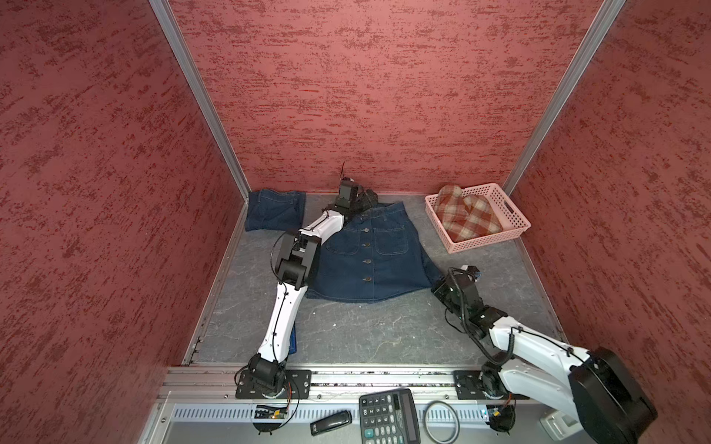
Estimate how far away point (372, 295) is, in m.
0.91
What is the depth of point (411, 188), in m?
1.25
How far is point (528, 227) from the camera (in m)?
1.04
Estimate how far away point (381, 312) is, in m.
0.89
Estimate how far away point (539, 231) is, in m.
1.04
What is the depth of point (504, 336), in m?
0.58
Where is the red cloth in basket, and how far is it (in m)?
(462, 217), 1.071 m
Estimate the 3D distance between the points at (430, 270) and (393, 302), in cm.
17.5
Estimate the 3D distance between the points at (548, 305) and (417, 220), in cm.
56.7
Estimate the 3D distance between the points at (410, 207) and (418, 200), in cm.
6.0
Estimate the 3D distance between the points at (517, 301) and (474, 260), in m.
0.19
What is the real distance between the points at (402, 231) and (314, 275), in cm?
50.6
